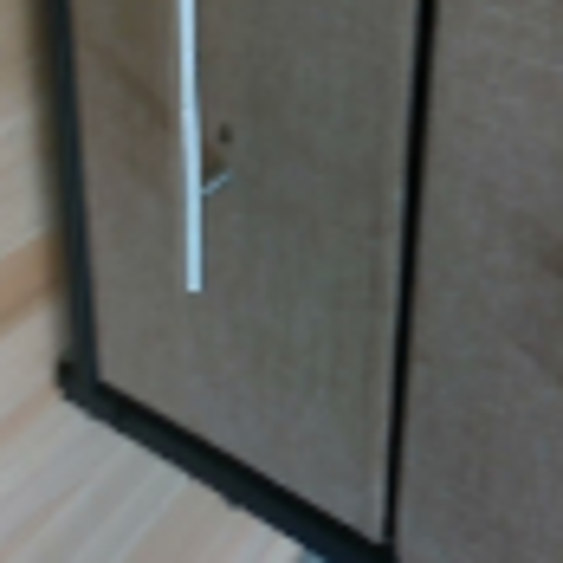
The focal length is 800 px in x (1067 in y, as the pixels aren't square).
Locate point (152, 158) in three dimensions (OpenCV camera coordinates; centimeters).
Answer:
(-6.9, -4.9, 43.5)

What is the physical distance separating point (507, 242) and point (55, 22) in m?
0.26

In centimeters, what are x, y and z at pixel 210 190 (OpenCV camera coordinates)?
(-3.6, -3.5, 41.4)

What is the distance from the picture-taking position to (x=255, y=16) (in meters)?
0.38

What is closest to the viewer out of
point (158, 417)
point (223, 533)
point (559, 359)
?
point (559, 359)

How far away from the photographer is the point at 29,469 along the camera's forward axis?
0.52 metres

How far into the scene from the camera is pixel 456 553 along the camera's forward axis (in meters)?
0.39

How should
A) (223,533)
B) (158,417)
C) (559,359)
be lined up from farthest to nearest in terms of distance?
(223,533), (158,417), (559,359)

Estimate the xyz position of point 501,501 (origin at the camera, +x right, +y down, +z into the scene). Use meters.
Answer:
(0.103, 0.077, 0.370)

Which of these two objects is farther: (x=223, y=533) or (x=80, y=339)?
(x=223, y=533)

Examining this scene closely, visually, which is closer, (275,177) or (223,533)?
(275,177)

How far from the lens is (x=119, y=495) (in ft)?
1.96

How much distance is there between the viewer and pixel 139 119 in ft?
1.42

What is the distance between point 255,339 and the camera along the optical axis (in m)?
0.43

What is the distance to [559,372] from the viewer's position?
33.9 cm

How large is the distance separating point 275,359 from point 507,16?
0.585ft

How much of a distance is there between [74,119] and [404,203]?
0.20 meters

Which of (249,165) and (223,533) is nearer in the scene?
(249,165)

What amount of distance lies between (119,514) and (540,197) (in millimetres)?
388

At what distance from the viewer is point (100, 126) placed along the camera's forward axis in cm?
45.0

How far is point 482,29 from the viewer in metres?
0.33

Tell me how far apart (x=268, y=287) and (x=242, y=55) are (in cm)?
8.8

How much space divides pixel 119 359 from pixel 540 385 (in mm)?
256
